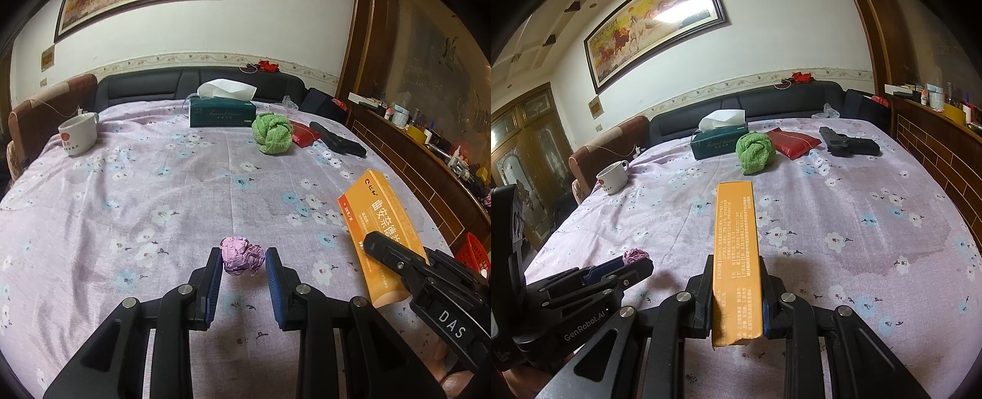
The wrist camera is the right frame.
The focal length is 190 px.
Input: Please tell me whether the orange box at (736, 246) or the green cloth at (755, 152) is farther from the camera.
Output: For the orange box at (736, 246) versus the green cloth at (755, 152), the deeper object is the green cloth.
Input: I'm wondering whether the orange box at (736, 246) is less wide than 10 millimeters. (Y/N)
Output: N.
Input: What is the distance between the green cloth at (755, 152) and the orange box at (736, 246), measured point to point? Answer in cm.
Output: Measured in 3D, the distance from the green cloth at (755, 152) to the orange box at (736, 246) is 24.0 centimeters.
